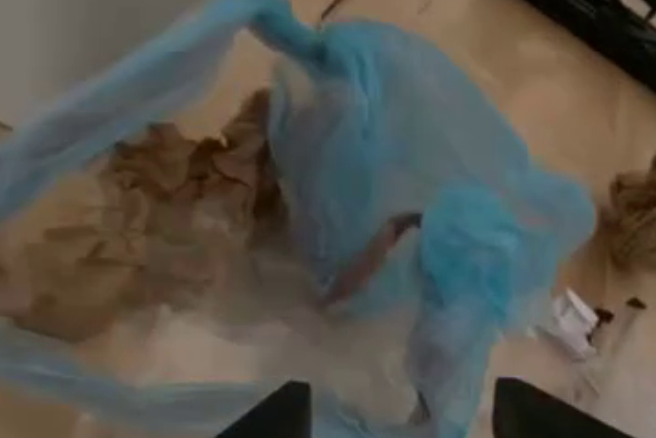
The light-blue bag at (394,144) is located 108 millimeters from the end effector's fingertips.
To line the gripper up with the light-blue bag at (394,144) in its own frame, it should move 2 millimeters right and 37 millimeters up.
